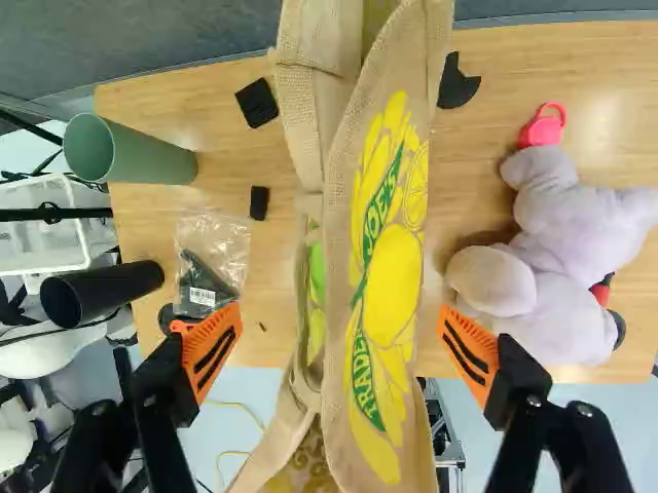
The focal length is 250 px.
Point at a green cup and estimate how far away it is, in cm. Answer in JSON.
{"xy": [128, 151], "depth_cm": 31.7}
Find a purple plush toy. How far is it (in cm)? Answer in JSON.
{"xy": [576, 241], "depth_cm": 28.4}
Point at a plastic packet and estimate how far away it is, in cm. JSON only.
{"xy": [214, 263], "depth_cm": 48.8}
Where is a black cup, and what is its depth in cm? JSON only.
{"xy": [101, 292], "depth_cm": 38.5}
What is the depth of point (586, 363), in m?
0.278
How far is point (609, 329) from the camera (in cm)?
26.8
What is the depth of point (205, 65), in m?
0.420
